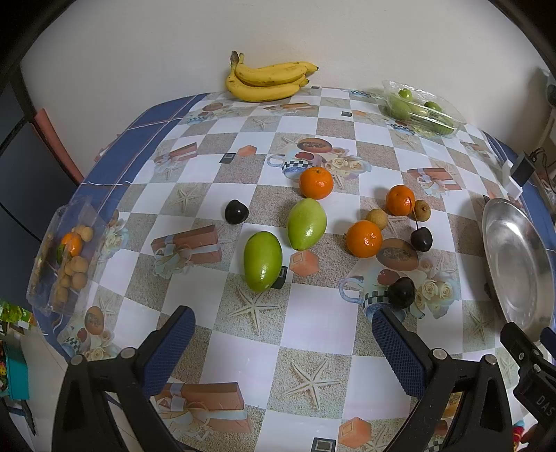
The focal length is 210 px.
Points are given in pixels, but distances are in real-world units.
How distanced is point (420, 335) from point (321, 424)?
126mm

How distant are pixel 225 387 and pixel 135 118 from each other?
87.8cm

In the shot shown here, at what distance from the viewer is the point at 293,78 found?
0.367 metres

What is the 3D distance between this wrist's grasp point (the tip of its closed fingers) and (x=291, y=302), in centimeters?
7.0

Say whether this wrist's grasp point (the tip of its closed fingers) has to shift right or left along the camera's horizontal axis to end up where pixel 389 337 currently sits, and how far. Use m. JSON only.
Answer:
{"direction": "right", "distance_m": 0.052}

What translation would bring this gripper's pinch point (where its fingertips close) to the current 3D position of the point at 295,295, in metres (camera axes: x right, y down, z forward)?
(0.013, 0.013, 0.069)

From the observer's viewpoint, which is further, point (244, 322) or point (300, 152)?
point (300, 152)

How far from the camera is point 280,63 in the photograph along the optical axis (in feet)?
1.247

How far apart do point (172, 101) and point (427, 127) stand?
28.05 inches

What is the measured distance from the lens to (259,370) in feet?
0.549

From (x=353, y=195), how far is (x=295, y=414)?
24.8 cm

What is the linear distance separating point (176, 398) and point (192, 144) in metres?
0.389

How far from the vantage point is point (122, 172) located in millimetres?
336

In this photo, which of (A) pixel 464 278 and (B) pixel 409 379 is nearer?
(B) pixel 409 379

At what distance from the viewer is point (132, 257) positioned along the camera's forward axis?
0.235m

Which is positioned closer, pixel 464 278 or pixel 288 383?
pixel 288 383

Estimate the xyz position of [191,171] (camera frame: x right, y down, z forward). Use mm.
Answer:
(-142, -115, 300)

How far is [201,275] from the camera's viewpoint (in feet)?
0.712

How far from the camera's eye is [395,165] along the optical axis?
0.896ft

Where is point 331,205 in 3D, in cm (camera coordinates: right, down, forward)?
(5.9, -4.7, 24.7)

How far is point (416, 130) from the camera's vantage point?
321 millimetres

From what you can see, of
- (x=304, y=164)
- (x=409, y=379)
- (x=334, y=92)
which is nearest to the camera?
(x=409, y=379)

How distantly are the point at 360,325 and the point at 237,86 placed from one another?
510 mm

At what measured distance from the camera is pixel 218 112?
393 mm

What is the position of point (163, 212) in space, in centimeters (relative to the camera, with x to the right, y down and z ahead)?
(-16.7, -4.5, 26.5)

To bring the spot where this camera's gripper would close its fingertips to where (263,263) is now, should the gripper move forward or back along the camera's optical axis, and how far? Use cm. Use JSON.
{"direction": "forward", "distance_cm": 5.3}

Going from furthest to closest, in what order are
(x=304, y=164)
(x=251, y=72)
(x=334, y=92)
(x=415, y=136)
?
(x=334, y=92) → (x=251, y=72) → (x=415, y=136) → (x=304, y=164)
